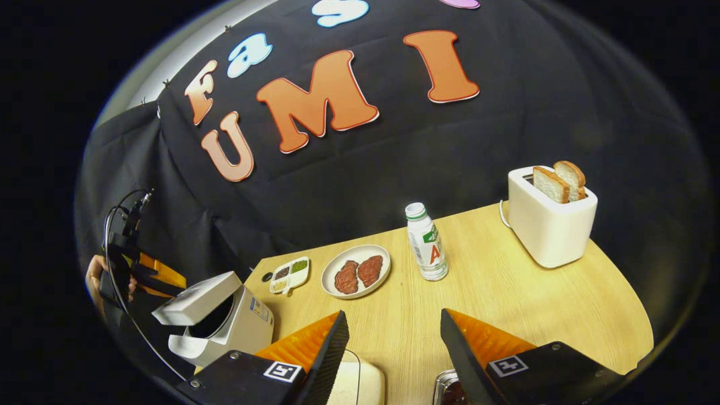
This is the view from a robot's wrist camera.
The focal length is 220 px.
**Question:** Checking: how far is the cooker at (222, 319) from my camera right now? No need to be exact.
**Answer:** 33 cm

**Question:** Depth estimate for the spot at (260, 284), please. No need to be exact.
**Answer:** 72 cm

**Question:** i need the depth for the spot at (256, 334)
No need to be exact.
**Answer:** 35 cm

